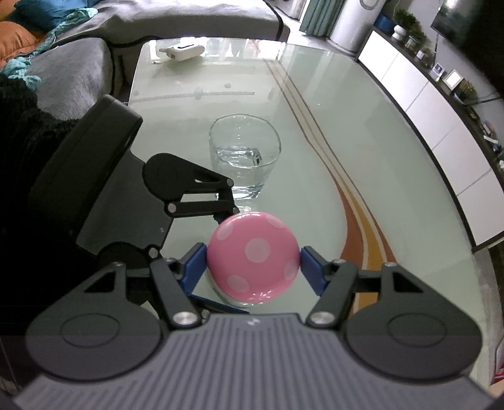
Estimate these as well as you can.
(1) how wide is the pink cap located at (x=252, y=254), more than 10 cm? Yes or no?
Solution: No
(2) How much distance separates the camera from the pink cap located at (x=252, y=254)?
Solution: 14.8 cm
